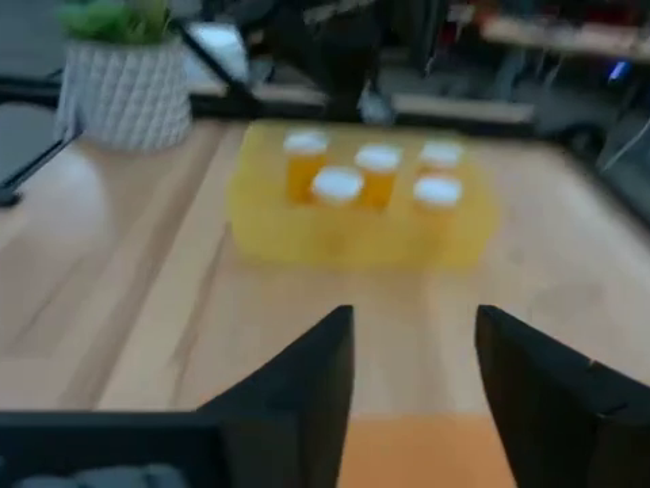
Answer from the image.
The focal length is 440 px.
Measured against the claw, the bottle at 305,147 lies left.
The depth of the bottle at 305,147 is 0.47 meters.
